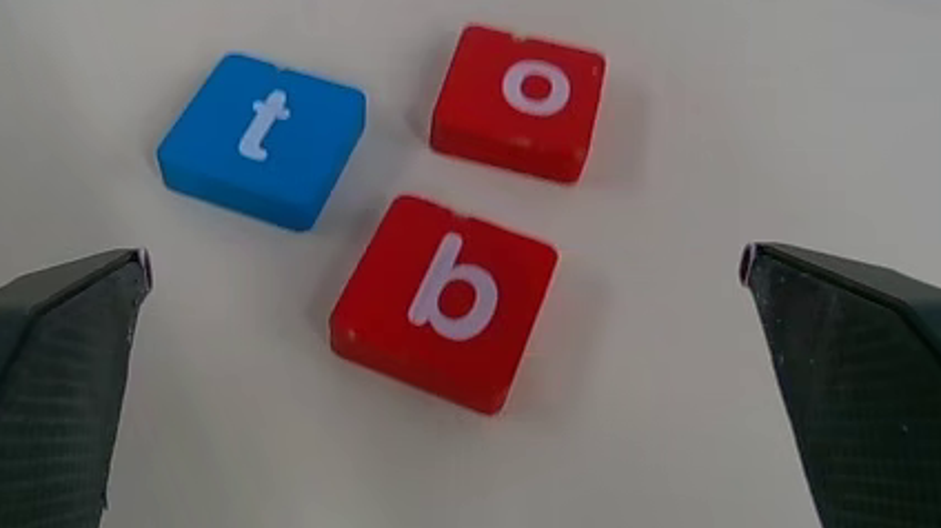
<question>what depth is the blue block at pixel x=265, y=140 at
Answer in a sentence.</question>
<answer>Seen from the camera, the blue block at pixel x=265, y=140 lies at a depth of 16.0 centimetres.</answer>
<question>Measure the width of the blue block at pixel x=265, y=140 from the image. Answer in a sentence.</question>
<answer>The blue block at pixel x=265, y=140 has a width of 3.2 centimetres.</answer>
